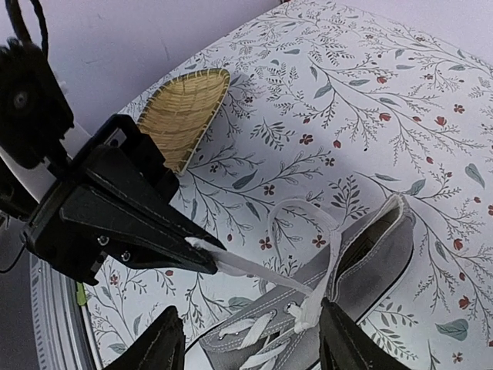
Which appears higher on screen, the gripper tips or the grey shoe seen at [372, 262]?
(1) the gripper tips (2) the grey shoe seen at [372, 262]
(2)

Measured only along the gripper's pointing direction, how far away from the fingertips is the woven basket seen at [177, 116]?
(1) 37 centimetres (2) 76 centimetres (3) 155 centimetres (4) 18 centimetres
(1)

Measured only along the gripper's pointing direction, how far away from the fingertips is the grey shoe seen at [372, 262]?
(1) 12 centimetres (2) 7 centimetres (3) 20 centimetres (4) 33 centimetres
(2)

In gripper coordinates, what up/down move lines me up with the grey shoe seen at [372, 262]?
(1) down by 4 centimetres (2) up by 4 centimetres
(1)

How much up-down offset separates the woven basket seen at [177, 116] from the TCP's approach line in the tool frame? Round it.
1 centimetre up

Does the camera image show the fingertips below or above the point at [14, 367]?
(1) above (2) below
(1)

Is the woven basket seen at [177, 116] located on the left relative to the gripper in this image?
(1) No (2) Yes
(2)

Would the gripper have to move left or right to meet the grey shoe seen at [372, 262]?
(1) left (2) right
(2)

